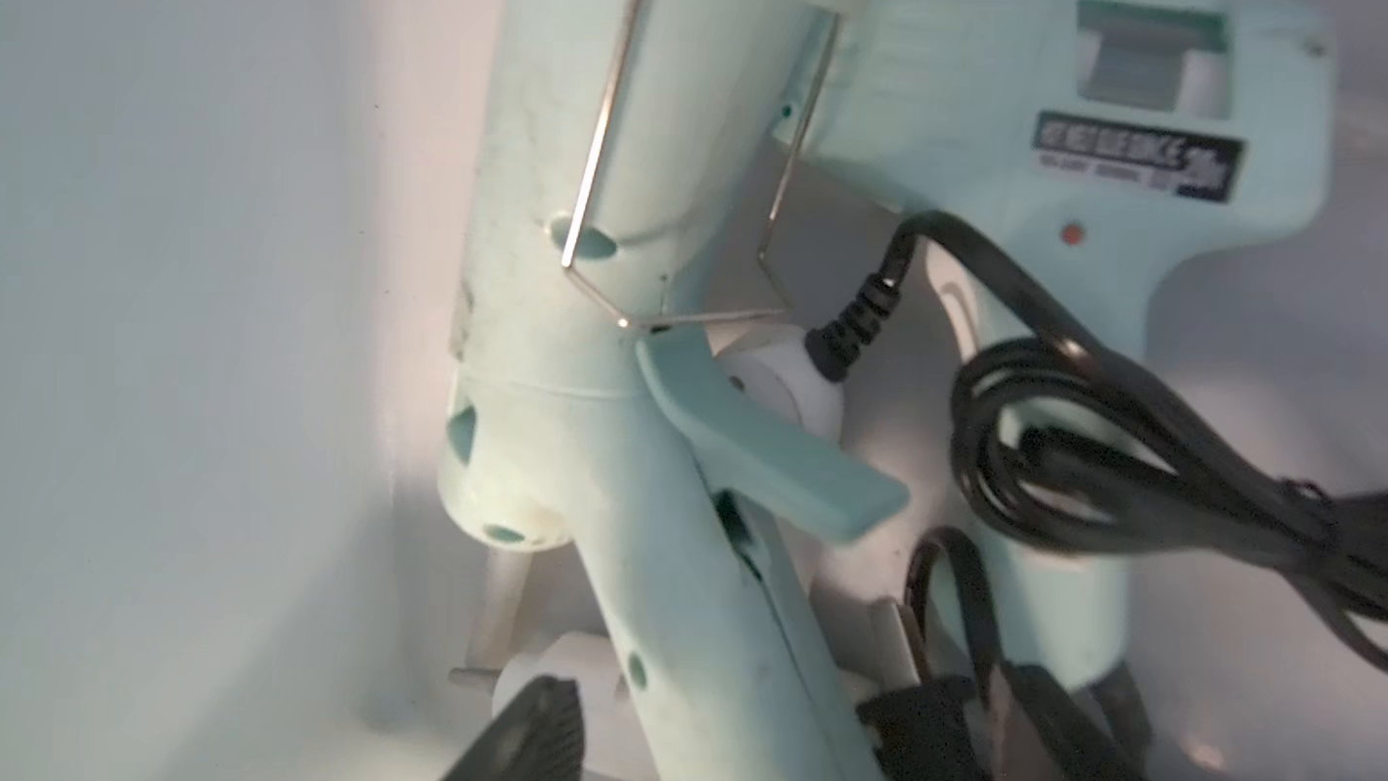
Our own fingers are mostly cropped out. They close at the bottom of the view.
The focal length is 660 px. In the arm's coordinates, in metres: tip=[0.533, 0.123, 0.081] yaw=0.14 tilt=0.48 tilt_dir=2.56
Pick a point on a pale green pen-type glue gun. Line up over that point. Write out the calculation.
Pale green pen-type glue gun: at (1108, 118)
Where the gripper would land: (887, 561)
Error right in the image ≈ 0.035 m
Error up in the image ≈ 0.082 m
Image right, in the arm's axes = (cos(yaw), sin(yaw)) = (cos(0.14), sin(0.14)) = (0.990, 0.140)
Image up, in the arm's axes = (-sin(yaw), cos(yaw)) = (-0.140, 0.990)
Move = error right × image right + error up × image up = 0.035 × (0.990, 0.140) + 0.082 × (-0.140, 0.990) = (0.023, 0.086) m
New position = tip + move = (0.533, 0.123) + (0.023, 0.086) = (0.556, 0.209) m
Length of the move = √(0.023² + 0.086²) = 0.089 m
Already lined up (within 0.02 m)? 0.089 ≥ 0.02, so no
